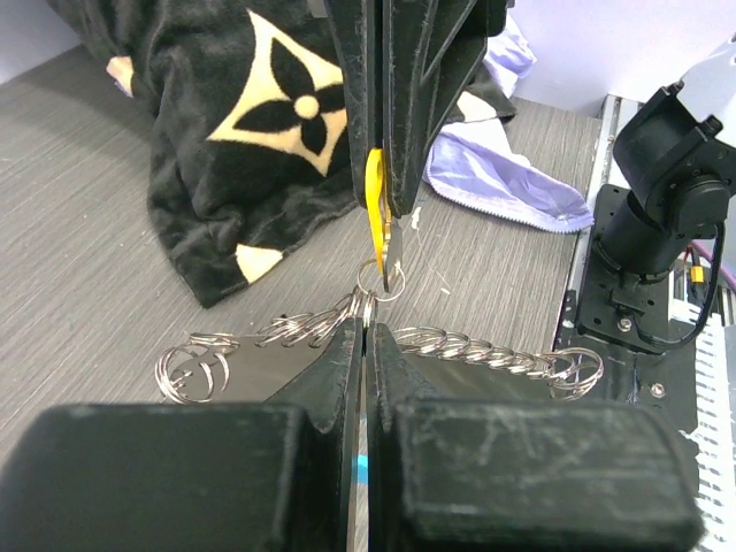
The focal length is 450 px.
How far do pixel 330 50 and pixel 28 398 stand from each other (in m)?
0.352

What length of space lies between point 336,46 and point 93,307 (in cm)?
32.9

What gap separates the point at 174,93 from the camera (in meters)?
0.384

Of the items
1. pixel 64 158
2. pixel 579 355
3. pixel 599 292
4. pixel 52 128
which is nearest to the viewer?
pixel 579 355

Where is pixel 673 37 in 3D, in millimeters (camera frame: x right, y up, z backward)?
(372, 293, -543)

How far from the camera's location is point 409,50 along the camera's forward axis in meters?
0.123

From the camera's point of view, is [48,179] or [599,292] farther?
[48,179]

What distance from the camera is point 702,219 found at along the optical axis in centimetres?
31.2

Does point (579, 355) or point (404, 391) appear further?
point (579, 355)

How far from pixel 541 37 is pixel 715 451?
52.9 centimetres

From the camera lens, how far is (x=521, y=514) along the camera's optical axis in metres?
0.030

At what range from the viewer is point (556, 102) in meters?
0.652

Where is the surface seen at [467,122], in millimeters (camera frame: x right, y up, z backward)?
(107, 168, -486)

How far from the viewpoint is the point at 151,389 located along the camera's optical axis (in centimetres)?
32.2

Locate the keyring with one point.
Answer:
[378,281]

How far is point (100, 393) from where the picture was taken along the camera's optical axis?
0.318 m

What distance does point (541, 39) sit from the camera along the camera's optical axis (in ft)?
1.971

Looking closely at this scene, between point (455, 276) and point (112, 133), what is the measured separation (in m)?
0.417
